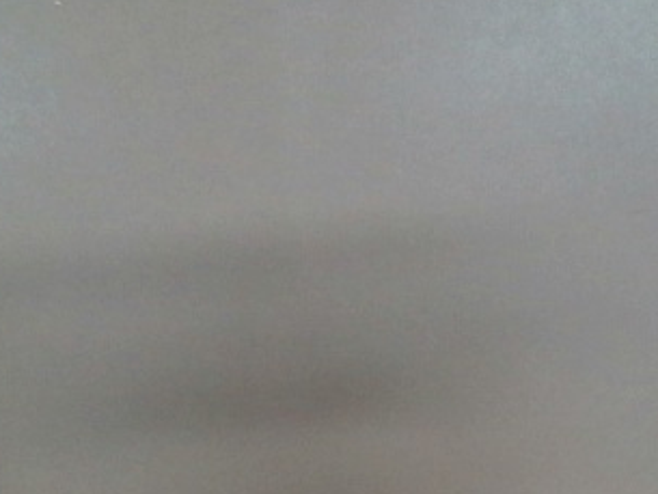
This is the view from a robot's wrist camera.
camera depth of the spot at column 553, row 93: 0.567 meters
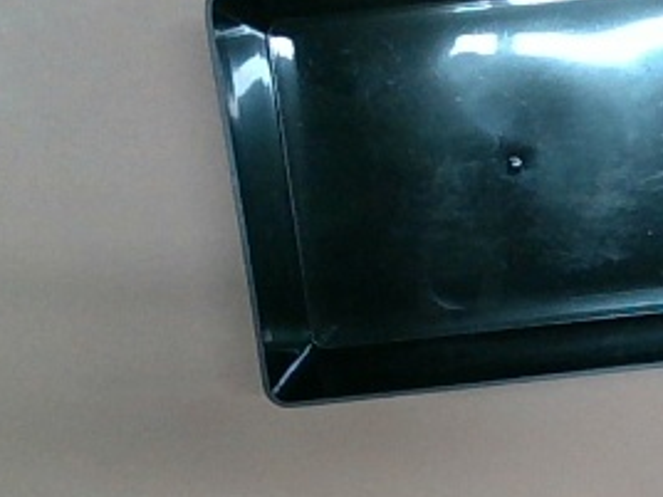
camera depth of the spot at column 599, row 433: 0.643 meters
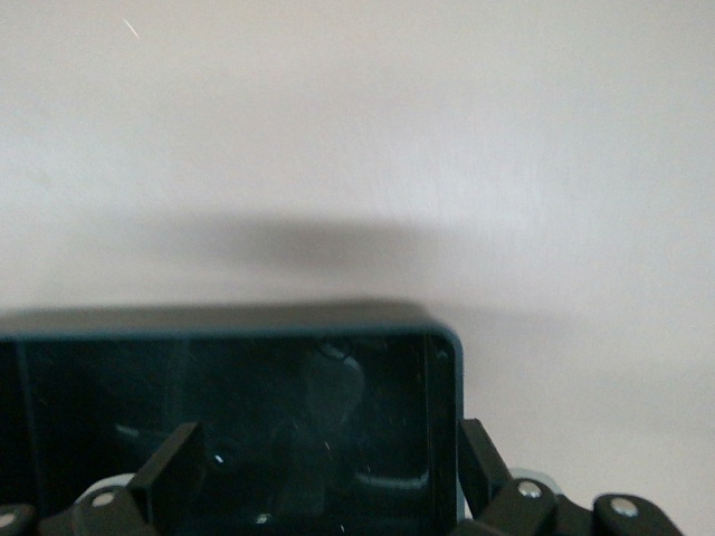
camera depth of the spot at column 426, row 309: 0.299 meters
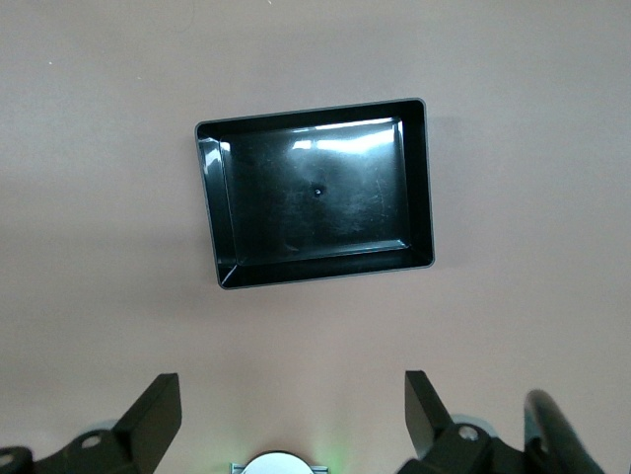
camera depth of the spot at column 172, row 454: 0.720 meters
